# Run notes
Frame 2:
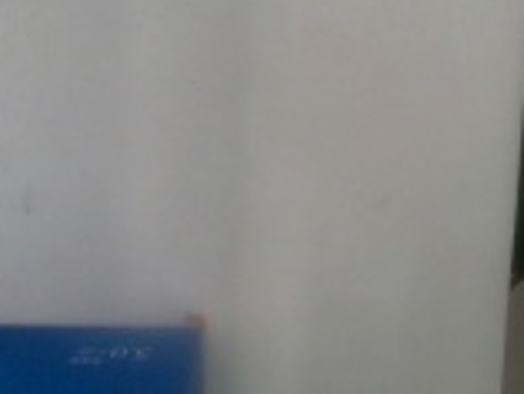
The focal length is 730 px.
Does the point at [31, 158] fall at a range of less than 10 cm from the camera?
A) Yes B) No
B)
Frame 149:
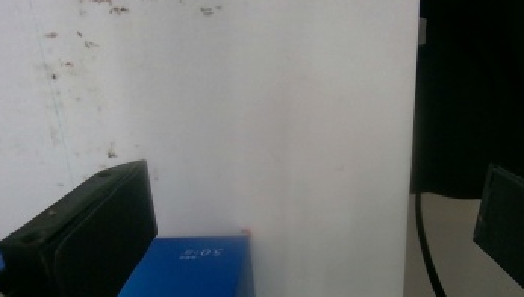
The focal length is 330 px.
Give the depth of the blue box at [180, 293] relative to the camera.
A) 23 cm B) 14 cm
A)
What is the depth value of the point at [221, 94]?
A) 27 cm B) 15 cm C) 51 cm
A)
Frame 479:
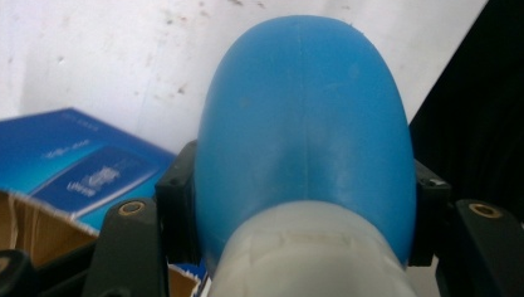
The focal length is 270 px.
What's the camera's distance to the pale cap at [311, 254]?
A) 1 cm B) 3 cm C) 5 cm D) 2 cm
C)
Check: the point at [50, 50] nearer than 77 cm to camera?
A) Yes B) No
A)
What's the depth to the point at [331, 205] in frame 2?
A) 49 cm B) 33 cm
B)
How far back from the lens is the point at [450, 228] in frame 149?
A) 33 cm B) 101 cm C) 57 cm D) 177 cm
B)
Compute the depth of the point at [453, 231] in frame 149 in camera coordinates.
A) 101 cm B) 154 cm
A)
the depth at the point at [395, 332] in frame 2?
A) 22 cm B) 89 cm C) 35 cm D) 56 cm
C)
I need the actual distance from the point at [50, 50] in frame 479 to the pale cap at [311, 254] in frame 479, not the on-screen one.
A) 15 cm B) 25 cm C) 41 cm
C)
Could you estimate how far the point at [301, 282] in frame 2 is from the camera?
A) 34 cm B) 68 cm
A)
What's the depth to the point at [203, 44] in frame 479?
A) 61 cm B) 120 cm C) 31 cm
C)
